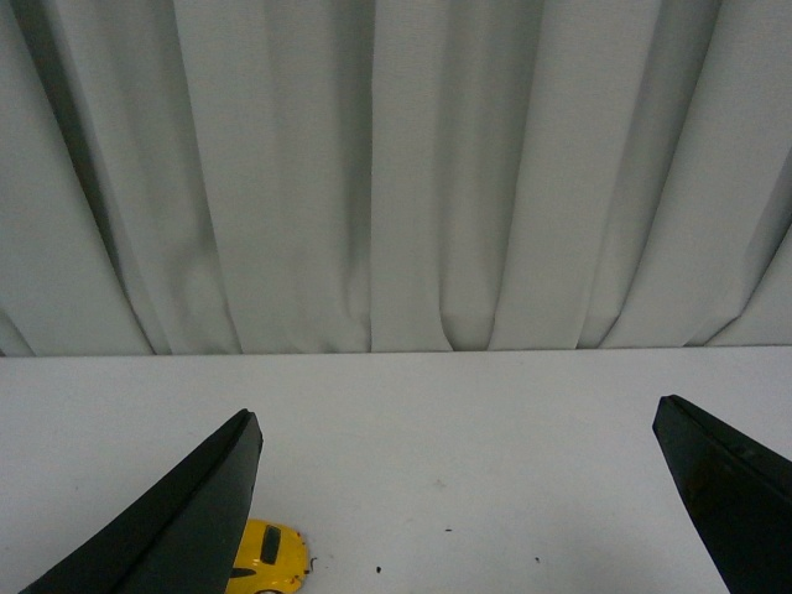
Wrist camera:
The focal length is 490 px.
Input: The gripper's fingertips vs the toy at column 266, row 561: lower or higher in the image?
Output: The gripper's fingertips are higher in the image.
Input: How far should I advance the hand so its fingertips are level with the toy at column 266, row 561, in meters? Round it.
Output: The toy at column 266, row 561 lies ahead of the gripper tips, along the gripper axis, by 0.11 meters.
